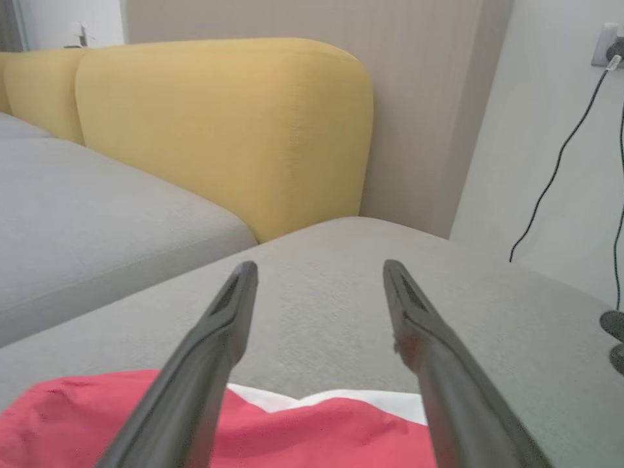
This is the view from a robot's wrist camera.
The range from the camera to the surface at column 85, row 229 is 51 cm.
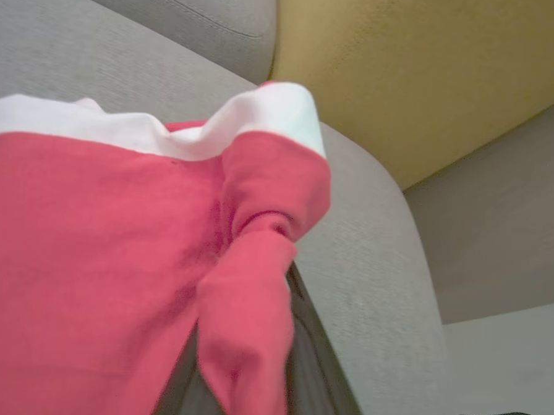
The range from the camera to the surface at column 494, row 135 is 45 cm.
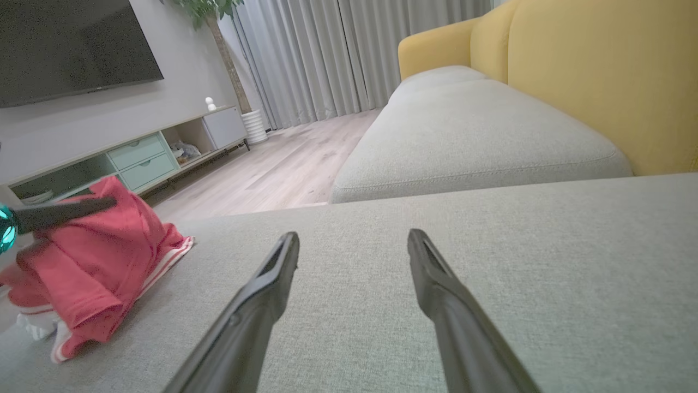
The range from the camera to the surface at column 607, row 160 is 43 cm.
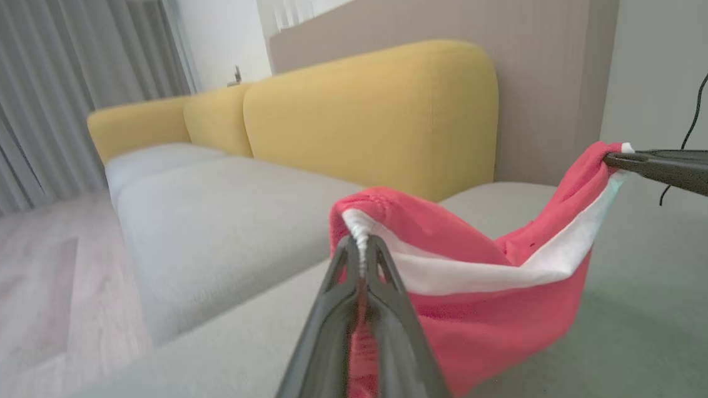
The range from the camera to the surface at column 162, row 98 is 312 cm.
